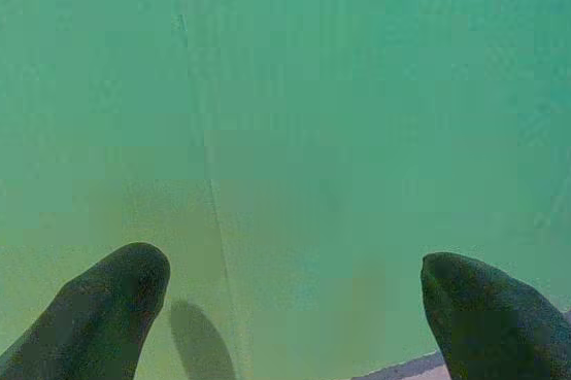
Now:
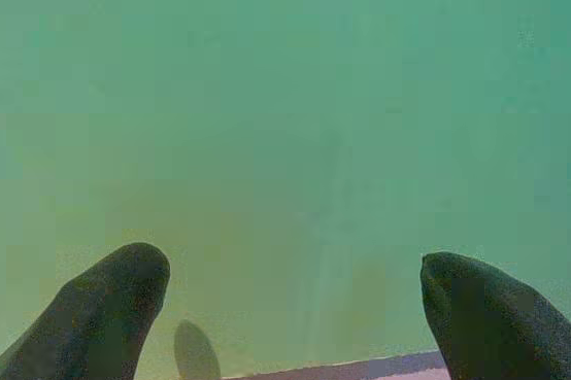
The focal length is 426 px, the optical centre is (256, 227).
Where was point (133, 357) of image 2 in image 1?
on the gripper
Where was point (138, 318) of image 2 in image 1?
on the gripper
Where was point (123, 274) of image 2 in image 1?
on the gripper
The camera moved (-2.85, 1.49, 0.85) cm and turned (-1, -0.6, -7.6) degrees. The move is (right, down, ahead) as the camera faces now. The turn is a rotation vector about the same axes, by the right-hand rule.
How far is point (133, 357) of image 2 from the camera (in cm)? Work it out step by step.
Same point in image 1: it moves with the camera, so can't triangulate
Depth by eye ≈ 8.4 cm
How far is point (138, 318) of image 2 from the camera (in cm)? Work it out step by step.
Same point in image 1: it moves with the camera, so can't triangulate
Depth by eye ≈ 8.5 cm
